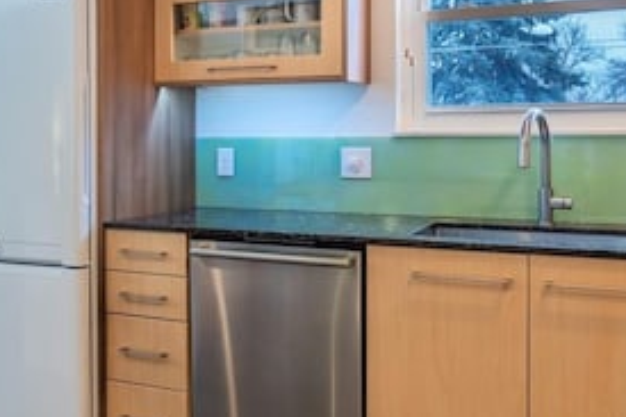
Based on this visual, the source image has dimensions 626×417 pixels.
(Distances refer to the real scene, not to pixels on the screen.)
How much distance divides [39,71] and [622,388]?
2.06 metres

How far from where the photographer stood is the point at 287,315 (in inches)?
94.5

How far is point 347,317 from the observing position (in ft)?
7.64

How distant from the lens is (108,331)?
2675mm

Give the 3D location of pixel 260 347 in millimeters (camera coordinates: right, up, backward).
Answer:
(-175, -443, -2447)

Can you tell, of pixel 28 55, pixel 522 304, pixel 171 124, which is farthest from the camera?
pixel 171 124

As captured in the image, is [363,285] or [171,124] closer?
[363,285]

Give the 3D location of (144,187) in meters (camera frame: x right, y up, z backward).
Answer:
(-0.66, 0.08, -2.85)

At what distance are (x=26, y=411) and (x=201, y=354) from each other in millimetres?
709

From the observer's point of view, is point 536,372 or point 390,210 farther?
point 390,210

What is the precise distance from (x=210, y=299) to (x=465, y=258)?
2.81ft

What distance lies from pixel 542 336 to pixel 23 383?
1776mm

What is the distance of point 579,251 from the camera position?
2.06 m

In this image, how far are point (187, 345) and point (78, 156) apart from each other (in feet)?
2.46

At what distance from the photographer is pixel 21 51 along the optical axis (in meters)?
2.55

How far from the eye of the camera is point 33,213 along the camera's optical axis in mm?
2596

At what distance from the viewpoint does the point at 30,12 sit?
8.28 ft

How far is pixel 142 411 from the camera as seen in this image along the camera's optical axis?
2645 millimetres

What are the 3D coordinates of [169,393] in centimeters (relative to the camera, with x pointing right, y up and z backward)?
(-50, -63, -260)

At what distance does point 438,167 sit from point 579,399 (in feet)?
3.24

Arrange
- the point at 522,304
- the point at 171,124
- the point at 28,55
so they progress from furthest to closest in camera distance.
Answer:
the point at 171,124
the point at 28,55
the point at 522,304

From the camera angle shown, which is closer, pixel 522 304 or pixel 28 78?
pixel 522 304

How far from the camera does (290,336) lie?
94.8 inches
